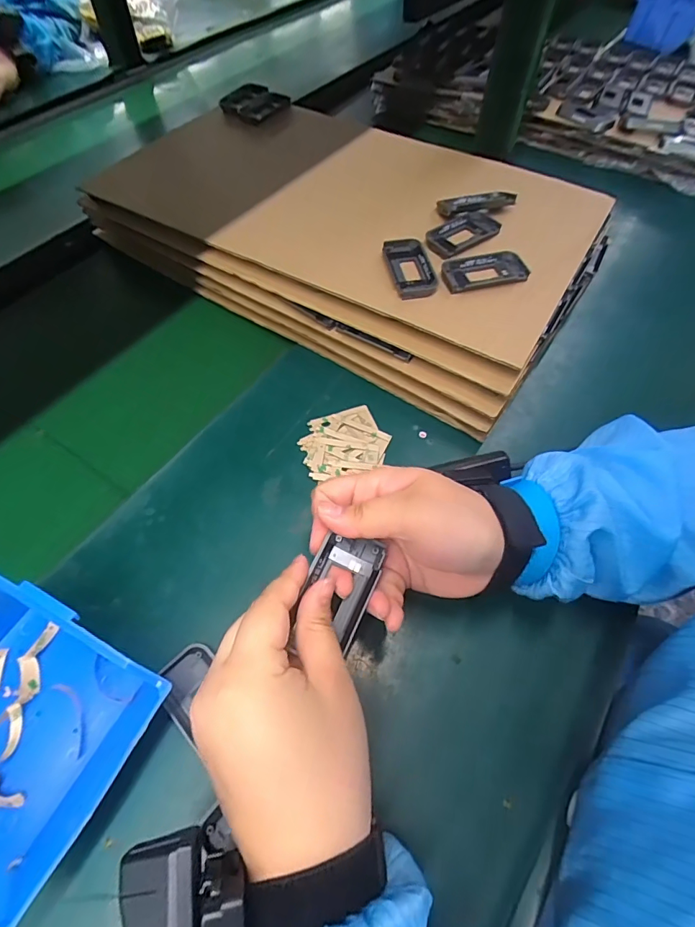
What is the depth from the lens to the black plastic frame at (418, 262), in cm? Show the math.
Edge pixels: (398, 240), (422, 298)
True span across the view ≈ 5.8 cm
Span in the image = sqrt((422 - 398)^2 + (298 - 240)^2) = 63 px
Focal length ≈ 450 px
Depth = focal length * true span / span in the image = 450 * 5.8 / 63 = 41.4 cm
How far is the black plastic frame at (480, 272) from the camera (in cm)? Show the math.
Edge pixels: (442, 279), (527, 266)
True span across the view ≈ 7.8 cm
Span in the image = sqrt((527 - 442)^2 + (279 - 266)^2) = 86 px
Depth = focal length * true span / span in the image = 450 * 7.8 / 86 = 40.8 cm
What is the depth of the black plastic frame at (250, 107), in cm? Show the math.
Edge pixels: (219, 105), (290, 101)
True span across the view ≈ 9.7 cm
Span in the image = sqrt((290 - 219)^2 + (105 - 101)^2) = 71 px
Depth = focal length * true span / span in the image = 450 * 9.7 / 71 = 61.5 cm
